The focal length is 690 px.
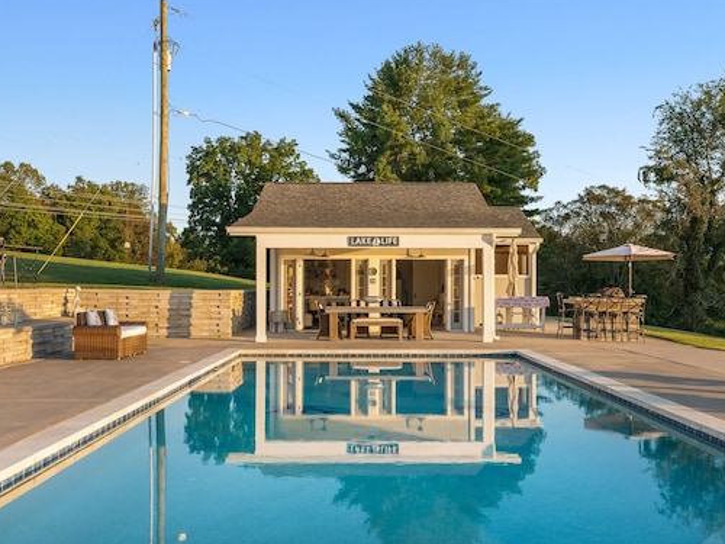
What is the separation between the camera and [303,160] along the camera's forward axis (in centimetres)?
3354

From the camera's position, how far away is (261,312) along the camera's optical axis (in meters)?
15.5

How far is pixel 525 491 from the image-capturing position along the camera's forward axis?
5.63m

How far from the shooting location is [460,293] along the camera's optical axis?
19.1 metres

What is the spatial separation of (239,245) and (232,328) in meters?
15.5

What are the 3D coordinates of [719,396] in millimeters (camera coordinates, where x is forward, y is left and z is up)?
(8434, -4410, -1538)

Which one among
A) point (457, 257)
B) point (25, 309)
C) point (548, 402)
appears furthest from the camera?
point (457, 257)

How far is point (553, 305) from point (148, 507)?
28728 millimetres

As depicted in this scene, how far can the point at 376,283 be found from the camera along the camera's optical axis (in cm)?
1898

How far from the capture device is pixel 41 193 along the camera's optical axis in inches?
2126

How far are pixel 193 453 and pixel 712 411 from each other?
5514 mm

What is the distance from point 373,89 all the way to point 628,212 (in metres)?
15.0

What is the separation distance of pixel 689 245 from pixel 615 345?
17940 millimetres

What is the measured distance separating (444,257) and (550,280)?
1672cm

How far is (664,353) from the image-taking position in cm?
1363

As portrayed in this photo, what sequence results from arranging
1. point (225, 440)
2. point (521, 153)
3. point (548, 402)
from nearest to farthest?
point (225, 440) → point (548, 402) → point (521, 153)

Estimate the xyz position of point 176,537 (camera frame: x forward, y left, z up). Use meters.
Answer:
(4.52, 1.21, -1.72)

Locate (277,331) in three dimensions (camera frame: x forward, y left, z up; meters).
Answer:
(18.56, 2.26, -1.58)

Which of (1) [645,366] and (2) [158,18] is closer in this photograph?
(1) [645,366]

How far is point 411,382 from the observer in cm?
1099

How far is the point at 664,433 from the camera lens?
23.5 ft

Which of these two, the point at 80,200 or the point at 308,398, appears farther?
the point at 80,200

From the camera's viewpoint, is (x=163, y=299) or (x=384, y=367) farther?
(x=163, y=299)
